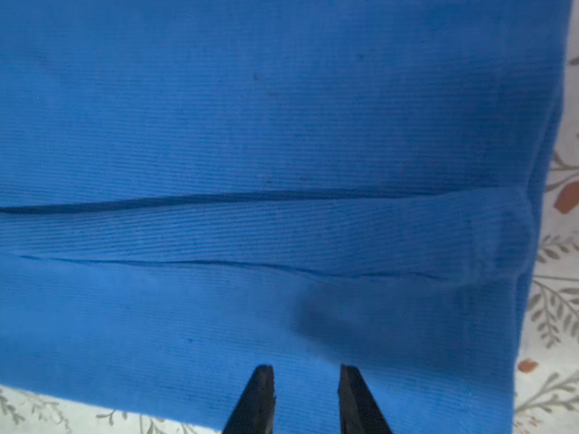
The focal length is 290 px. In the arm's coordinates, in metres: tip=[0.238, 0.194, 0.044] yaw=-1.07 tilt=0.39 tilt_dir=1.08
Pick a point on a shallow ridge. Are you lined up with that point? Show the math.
Shallow ridge: at (254, 230)
Where the gripper would land: (315, 347)
Offset right in the picture: about -0.022 m
Offset up in the picture: about 0.044 m
Picture right, in the arm's axes = (cos(yaw), sin(yaw)) = (cos(-1.07), sin(-1.07)) = (0.480, -0.877)
Picture up, in the arm's axes = (-sin(yaw), cos(yaw)) = (0.877, 0.480)
Move = offset right * picture right + offset up * picture up = -0.022 * (0.480, -0.877) + 0.044 * (0.877, 0.480) = (0.028, 0.040) m
Target = tip + move = (0.238, 0.194) + (0.028, 0.040) = (0.266, 0.234) m
Length of the move = sqrt(0.028^2 + 0.040^2) = 0.049 m
Lined up (within 0.02 m)? 0.049 >= 0.02, so no
